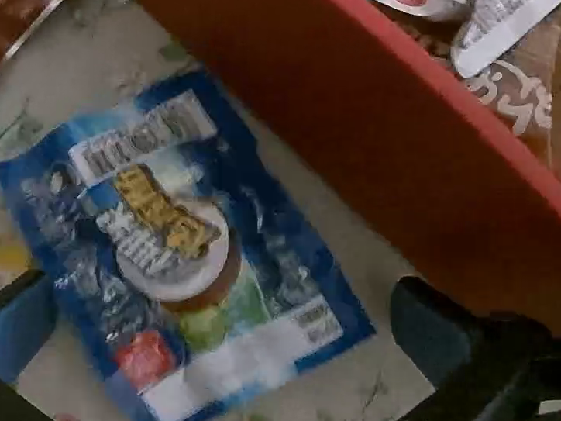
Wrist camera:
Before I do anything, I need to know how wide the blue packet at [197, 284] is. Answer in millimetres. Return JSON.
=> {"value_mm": 70}
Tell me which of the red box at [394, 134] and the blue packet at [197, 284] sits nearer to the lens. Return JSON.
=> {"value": "red box"}
